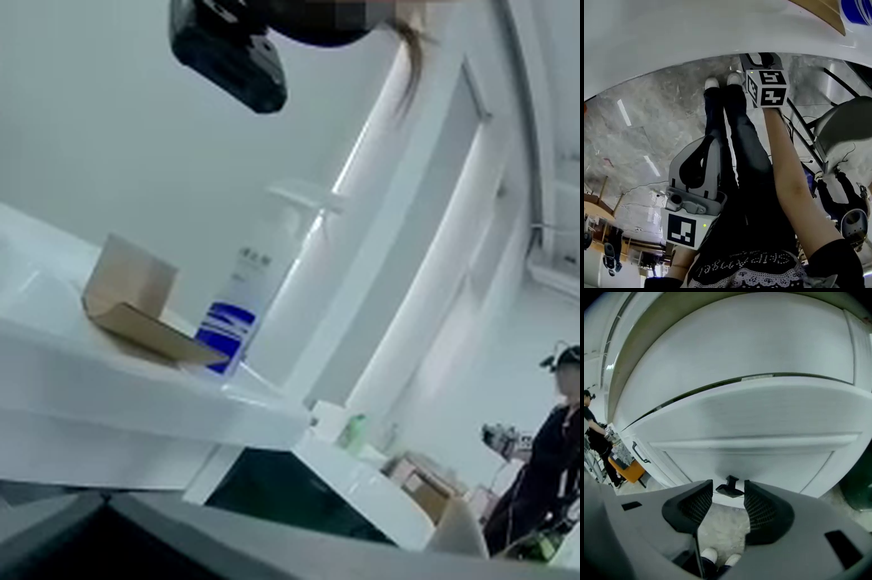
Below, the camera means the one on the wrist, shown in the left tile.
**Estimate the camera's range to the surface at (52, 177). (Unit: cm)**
72.7 centimeters

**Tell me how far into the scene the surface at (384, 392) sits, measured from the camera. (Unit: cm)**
238.8 centimeters

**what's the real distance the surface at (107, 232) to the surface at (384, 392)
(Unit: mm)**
1961 millimeters

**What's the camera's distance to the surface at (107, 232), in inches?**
34.9 inches

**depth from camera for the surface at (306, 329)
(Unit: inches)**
58.8 inches

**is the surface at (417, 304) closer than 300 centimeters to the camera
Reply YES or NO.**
YES

